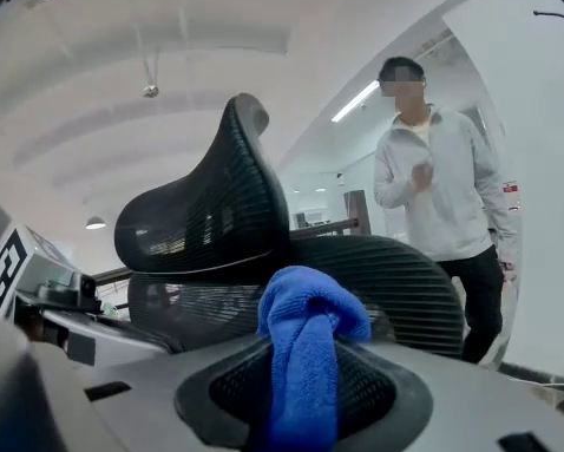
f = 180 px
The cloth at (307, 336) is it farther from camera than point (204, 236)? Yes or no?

no

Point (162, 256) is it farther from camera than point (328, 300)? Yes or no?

yes

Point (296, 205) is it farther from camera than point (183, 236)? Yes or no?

yes

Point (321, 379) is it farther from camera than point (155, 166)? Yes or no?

no

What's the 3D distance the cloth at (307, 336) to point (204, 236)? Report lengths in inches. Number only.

6.1

